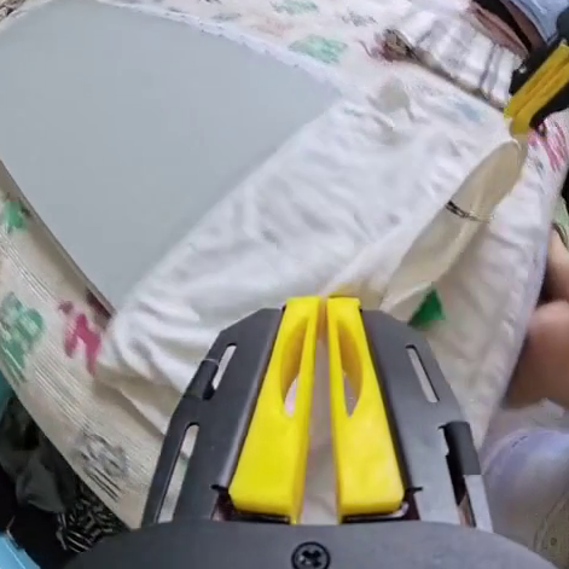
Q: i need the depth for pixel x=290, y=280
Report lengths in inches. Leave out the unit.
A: 12.8
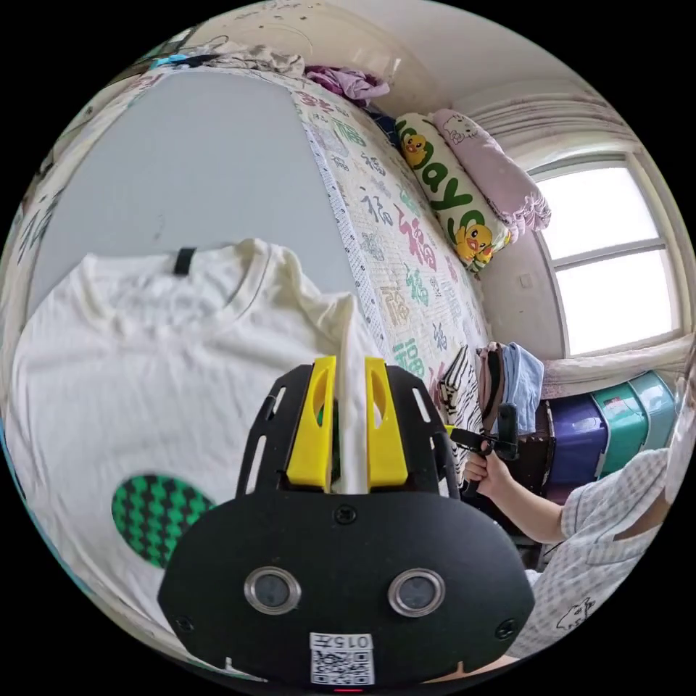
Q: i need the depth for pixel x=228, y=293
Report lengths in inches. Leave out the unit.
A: 6.6
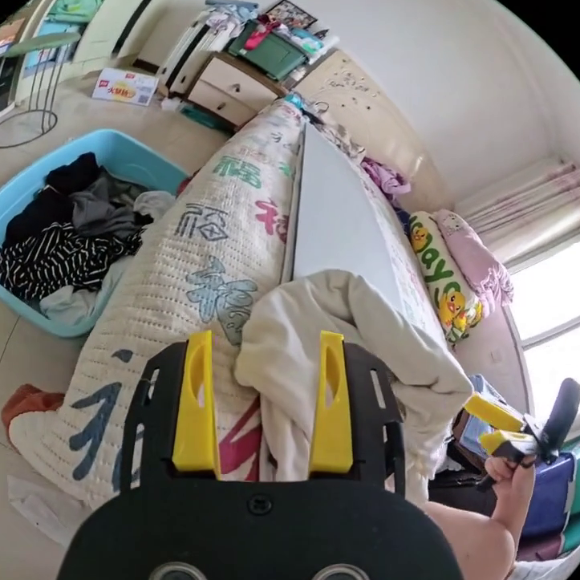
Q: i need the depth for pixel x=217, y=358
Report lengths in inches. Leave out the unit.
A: 6.6
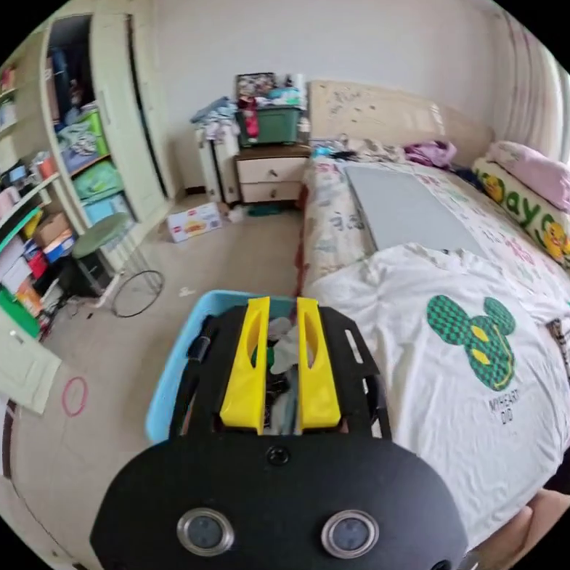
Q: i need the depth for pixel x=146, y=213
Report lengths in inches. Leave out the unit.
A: 55.6
